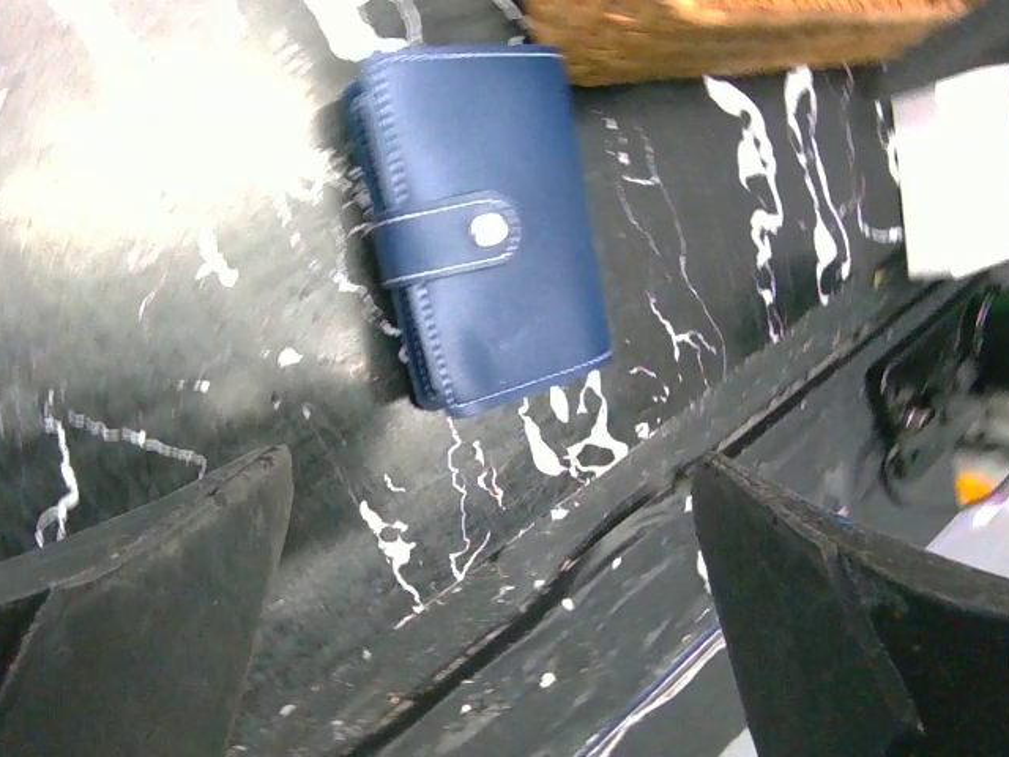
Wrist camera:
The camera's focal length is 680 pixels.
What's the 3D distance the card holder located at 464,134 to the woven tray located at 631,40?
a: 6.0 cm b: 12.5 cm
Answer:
a
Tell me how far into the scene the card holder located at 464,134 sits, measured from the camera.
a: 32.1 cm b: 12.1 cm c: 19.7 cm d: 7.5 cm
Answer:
c
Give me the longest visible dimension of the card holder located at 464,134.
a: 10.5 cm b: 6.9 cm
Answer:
a
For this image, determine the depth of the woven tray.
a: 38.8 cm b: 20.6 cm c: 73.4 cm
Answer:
b
